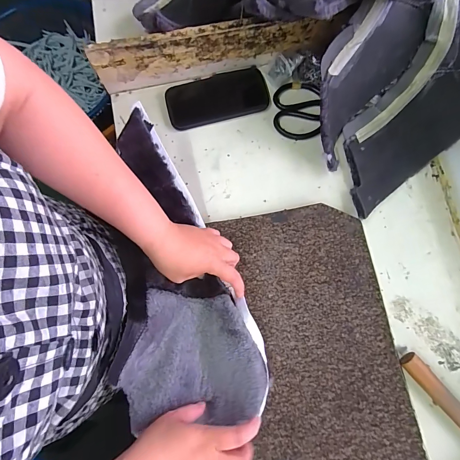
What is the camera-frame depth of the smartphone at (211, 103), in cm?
52.4
